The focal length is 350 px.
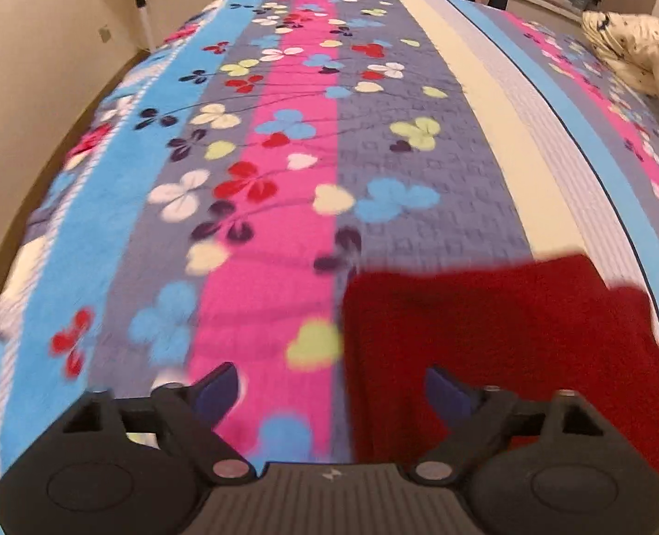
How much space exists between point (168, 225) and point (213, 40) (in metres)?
0.510

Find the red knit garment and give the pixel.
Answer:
[506, 346]

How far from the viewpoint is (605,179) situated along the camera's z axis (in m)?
0.412

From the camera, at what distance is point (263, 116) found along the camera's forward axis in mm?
424

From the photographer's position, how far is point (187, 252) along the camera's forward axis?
0.304 metres

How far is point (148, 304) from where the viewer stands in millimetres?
273

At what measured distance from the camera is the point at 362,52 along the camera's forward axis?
1.804 ft

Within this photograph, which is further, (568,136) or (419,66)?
(419,66)

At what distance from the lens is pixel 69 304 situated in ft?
0.869

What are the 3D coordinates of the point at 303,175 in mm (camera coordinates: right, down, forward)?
(-28, -99, 362)

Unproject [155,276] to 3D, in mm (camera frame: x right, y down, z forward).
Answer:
(-159, 7, 288)

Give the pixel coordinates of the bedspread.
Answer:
(298, 160)

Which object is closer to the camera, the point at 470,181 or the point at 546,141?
the point at 470,181

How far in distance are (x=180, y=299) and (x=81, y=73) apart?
5.264ft

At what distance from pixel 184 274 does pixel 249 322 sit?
0.079 meters

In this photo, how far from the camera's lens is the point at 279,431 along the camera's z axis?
22.4cm

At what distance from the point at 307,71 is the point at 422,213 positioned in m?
0.338

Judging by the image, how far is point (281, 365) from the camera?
0.252 m

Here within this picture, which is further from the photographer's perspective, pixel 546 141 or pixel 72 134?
pixel 72 134
